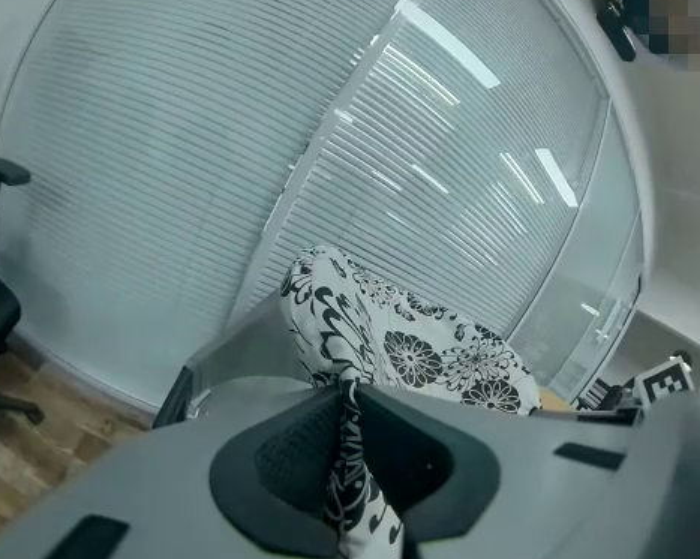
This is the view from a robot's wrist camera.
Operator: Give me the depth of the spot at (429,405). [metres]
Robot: 0.081 m
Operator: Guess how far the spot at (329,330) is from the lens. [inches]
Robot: 4.3 in
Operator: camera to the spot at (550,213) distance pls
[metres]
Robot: 0.611 m
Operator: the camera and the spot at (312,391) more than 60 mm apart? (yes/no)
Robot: Yes
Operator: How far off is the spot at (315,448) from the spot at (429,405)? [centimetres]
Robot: 5.0 cm
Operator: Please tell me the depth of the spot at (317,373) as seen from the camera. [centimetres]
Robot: 10.5 cm
